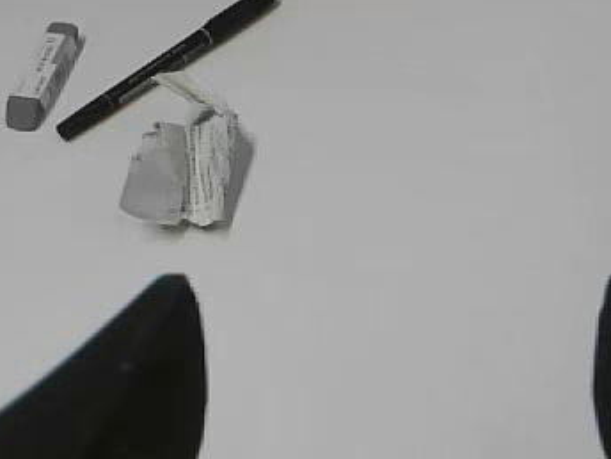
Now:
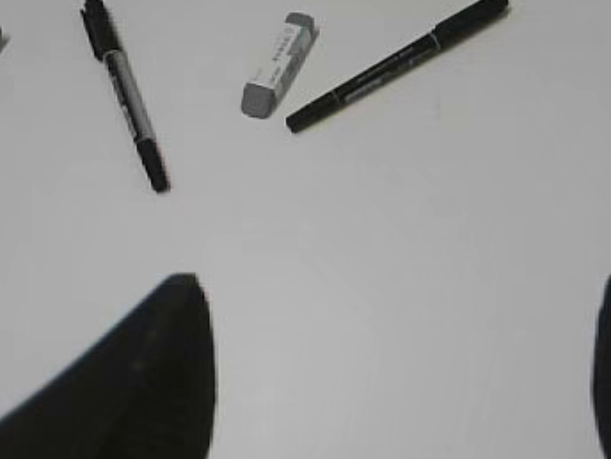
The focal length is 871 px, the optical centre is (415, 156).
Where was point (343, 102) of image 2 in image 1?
[117, 104]
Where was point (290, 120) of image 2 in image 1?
[61, 127]
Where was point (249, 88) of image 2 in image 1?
[12, 100]
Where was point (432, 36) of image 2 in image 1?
[204, 31]
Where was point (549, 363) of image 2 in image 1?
[347, 320]
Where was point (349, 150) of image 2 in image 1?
[127, 150]
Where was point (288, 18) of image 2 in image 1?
[50, 28]
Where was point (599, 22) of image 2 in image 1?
[365, 5]
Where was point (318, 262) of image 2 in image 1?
[104, 262]
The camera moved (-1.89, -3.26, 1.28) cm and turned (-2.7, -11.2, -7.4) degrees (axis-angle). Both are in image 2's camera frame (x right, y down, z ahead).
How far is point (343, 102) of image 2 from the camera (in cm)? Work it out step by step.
Match in image 1: (117, 104)
Lens distortion: small
With the camera's turn undone = (117, 104) rotated by (2.7, 11.2, 7.4) degrees = (307, 40)
Disparity in y = 40 − 102 = -62 px
Pixels from centre = 40 − 156 = -116 px
Depth = (focal length × move down − pixels from centre × move ahead) ÷ disparity = (871 × (-3.26) − (-116) × 1.28) ÷ (-62) = (-2839.46 − (-148.48)) ÷ (-62) = -2690.98 ÷ (-62) = 43.4 cm
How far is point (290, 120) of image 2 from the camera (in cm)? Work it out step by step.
Match in image 1: (61, 127)
Lens distortion: small
With the camera's turn undone = (61, 127) rotated by (2.7, 11.2, 7.4) degrees = (254, 56)
Disparity in y = 56 − 120 = -64 px
Pixels from centre = 56 − 156 = -100 px
Depth = (focal length × move down − pixels from centre × move ahead) ÷ disparity = (871 × (-3.26) − (-100) × 1.28) ÷ (-64) = (-2839.46 − (-128)) ÷ (-64) = -2711.46 ÷ (-64) = 42.4 cm
